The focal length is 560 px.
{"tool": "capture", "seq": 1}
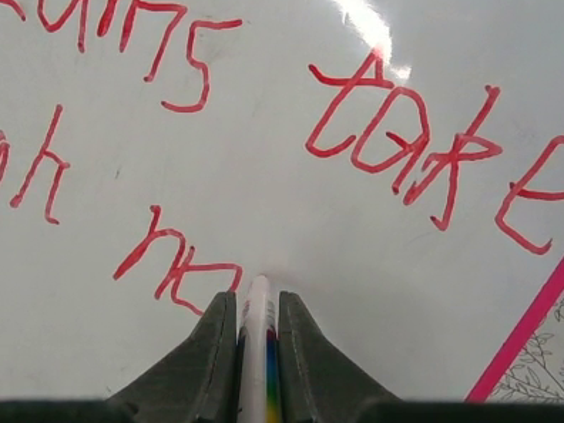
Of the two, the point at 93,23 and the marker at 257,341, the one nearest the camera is the marker at 257,341.
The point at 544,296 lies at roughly 18.5 centimetres from the camera.
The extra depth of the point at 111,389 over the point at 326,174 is 4.7 centimetres.
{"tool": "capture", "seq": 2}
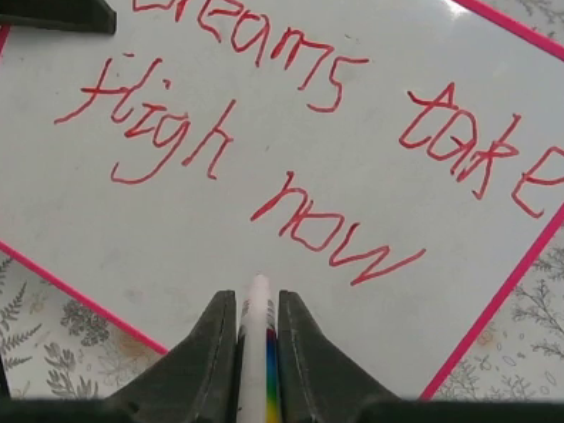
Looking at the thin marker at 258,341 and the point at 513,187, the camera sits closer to the thin marker at 258,341.
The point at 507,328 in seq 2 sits 44.7 centimetres from the camera.
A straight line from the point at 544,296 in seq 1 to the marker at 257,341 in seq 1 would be 11.1 centimetres long.
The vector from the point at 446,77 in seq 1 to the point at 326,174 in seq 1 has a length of 4.9 centimetres.
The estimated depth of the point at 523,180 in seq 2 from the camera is 30.0 centimetres.
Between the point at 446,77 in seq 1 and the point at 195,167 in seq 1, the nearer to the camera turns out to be the point at 446,77 in seq 1.
